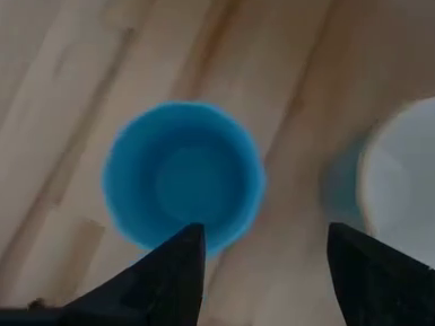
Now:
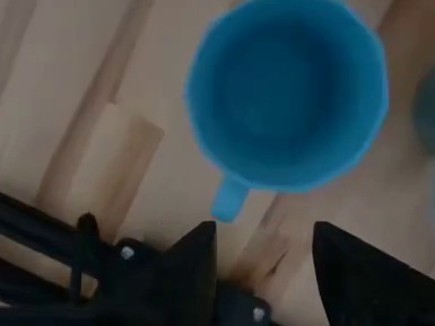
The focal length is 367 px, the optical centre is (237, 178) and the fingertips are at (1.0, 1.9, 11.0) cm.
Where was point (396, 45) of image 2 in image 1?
[294, 145]
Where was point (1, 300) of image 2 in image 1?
out of view
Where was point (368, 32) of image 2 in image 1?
[243, 128]
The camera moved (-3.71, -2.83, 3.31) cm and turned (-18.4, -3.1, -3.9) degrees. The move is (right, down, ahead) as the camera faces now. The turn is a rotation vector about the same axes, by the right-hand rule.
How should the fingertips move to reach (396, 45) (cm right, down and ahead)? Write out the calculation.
In image 1: (294, 145)
Lens distortion: small
With the camera's turn undone = (294, 145) rotated by (18.4, 3.1, 3.9) degrees = (327, 22)
Shift in x = 327 - 396 = -69 px
Pixels from centre = 327 - 237 = 90 px
Depth = (focal length * move right - pixels from centre * move ahead) / shift = (367 * (-3.71) - 90 * 3.31) / (-69) = (-1361.57 - 297.9) / (-69) = -1659.47 / (-69) = 24.1 cm
Right of the camera = (x - centre x) * depth / focal length = (396 - 237) * 24.1 / 367 = 10.4 cm
Down from the camera = (y - centre y) * depth / focal length = (45 - 178) * 24.1 / 367 = -8.7 cm
From the fingertips = (right, down, depth) - fingertips = (10.4, -8.7, 24.1) - (1.0, 1.9, 11.0) = (9.4, -10.6, 13.1) cm
Would closing now pinch that exact spot? no
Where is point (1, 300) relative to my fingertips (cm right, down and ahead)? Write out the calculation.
In image 1: out of view, so can't triangulate
Depth: about 27.4 cm
Right of the camera: about -17.8 cm
Down from the camera: about 9.2 cm
From the fingertips = (right, down, depth) - fingertips = (-17.8, 9.2, 27.4) - (1.0, 1.9, 11.0) = (-18.8, 7.3, 16.4) cm
Would closing now pinch that exact spot? no
